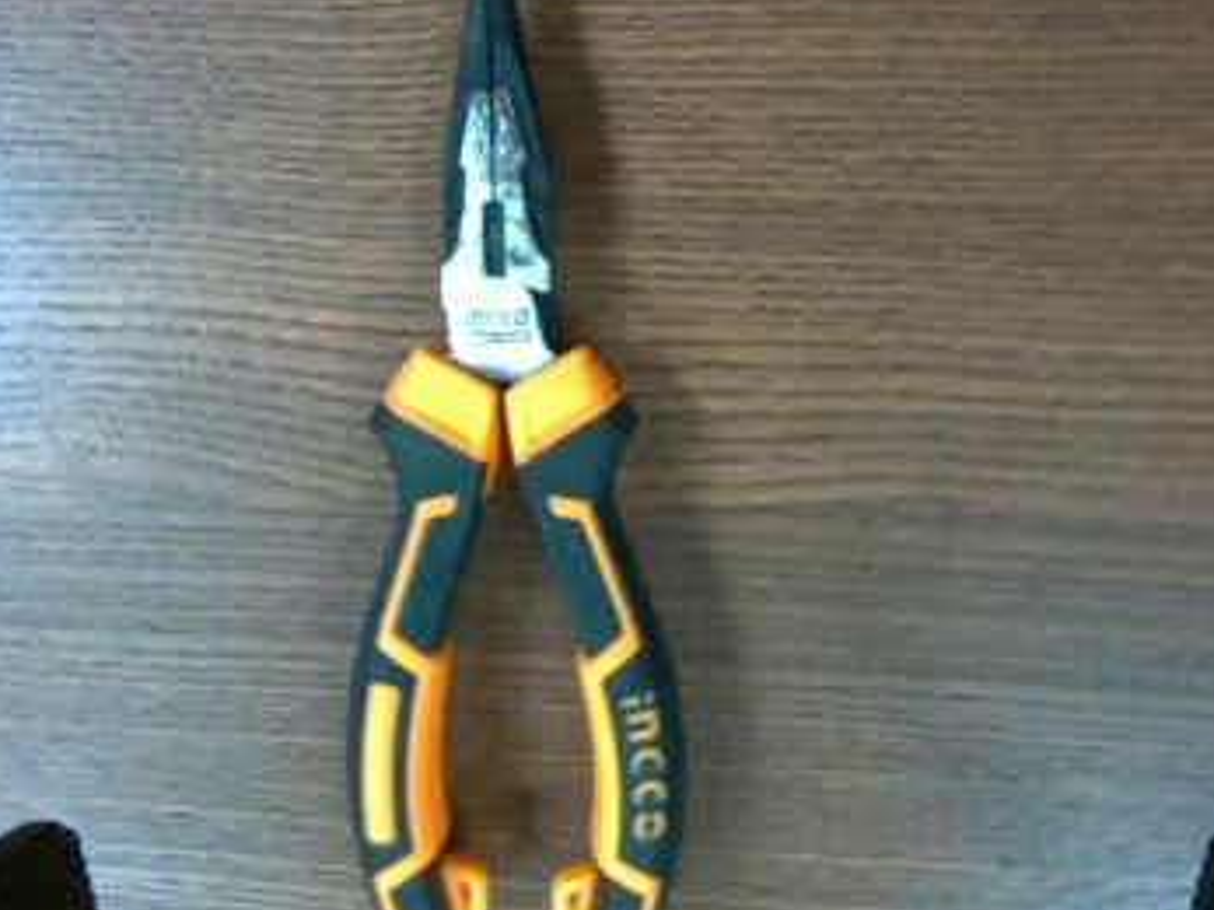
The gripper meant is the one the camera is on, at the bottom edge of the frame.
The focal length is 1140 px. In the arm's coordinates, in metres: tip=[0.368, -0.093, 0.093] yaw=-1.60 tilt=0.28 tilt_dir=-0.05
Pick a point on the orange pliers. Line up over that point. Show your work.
Orange pliers: at (565, 474)
Going straight down, the gripper lands at: (643, 610)
Error right in the picture ~ -0.013 m
Error up in the picture ~ 0.022 m
Picture right, in the arm's axes = (cos(yaw), sin(yaw)) = (cos(-1.60), sin(-1.60)) = (-0.029, -1.000)
Picture up, in the arm's axes = (-sin(yaw), cos(yaw)) = (1.000, -0.029)
Move = error right * picture right + error up * picture up = -0.013 * (-0.029, -1.000) + 0.022 * (1.000, -0.029) = (0.022, 0.012) m
Target = tip + move = (0.368, -0.093) + (0.022, 0.012) = (0.390, -0.081) m
Length of the move = sqrt(0.022**2 + 0.012**2) = 0.025 m
Lined up to begin with (within 0.02 m)? 0.025 >= 0.02, so no
